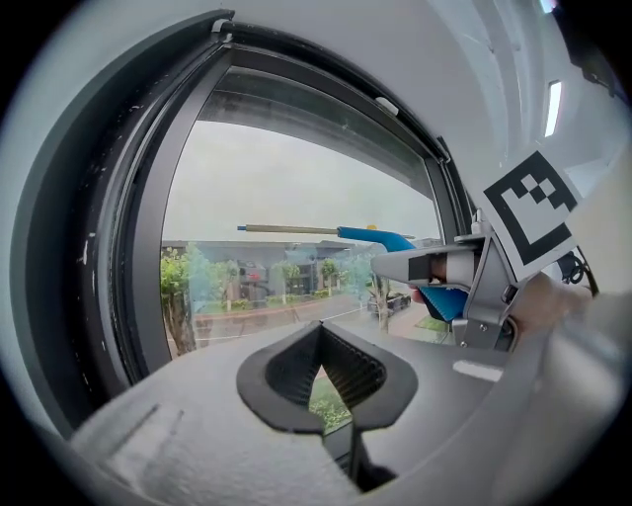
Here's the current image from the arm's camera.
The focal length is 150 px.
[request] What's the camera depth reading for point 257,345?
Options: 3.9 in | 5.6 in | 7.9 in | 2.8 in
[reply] 2.8 in
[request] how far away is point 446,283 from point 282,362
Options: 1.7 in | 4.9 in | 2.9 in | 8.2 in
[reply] 4.9 in
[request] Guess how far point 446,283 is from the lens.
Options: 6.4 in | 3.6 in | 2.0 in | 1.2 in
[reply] 3.6 in
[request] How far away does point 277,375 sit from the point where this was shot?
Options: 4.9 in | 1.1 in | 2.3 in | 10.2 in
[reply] 2.3 in
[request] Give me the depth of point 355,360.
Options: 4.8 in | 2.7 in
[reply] 2.7 in
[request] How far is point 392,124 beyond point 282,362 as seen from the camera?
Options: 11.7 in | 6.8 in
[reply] 11.7 in
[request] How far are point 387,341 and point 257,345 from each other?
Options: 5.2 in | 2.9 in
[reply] 2.9 in
